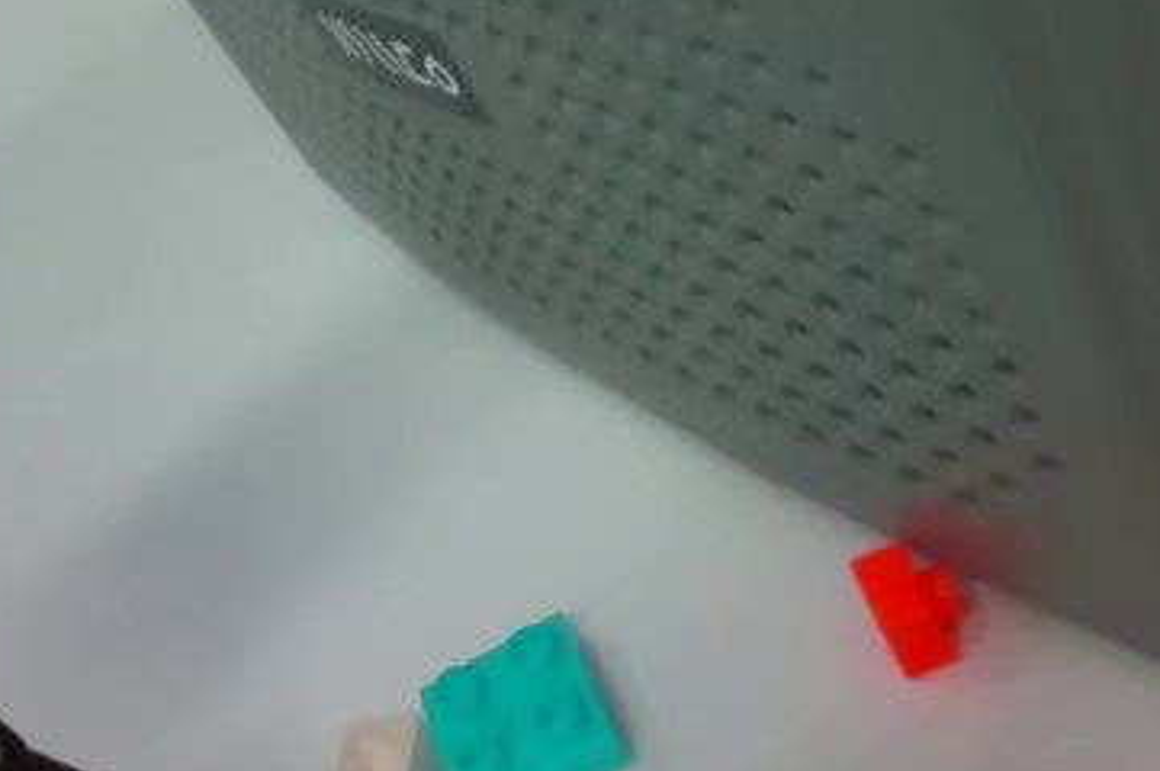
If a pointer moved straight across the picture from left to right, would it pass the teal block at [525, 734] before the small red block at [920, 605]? yes
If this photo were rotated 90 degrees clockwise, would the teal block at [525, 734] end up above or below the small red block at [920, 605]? above
